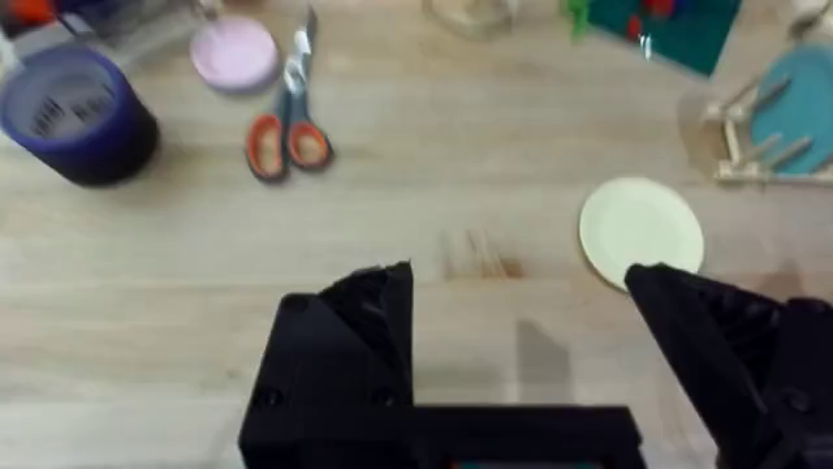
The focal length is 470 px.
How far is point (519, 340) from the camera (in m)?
0.405
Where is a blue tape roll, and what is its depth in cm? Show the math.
Pixel: (72, 111)
Endpoints: (44, 164), (117, 67)
Size in pixels = sqrt((117 - 44)**2 + (164 - 67)**2) = 121 px
Real size ~ 9.7 cm
Depth = focal length * real size / size in pixels = 470 * 9.7 / 121 = 37.7 cm
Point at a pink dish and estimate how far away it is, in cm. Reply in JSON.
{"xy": [234, 55], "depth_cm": 47.8}
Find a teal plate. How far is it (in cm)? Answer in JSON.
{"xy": [795, 89], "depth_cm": 42.2}
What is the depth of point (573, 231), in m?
0.442
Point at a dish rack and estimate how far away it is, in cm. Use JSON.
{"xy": [754, 137], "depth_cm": 47.7}
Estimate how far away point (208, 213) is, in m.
0.428
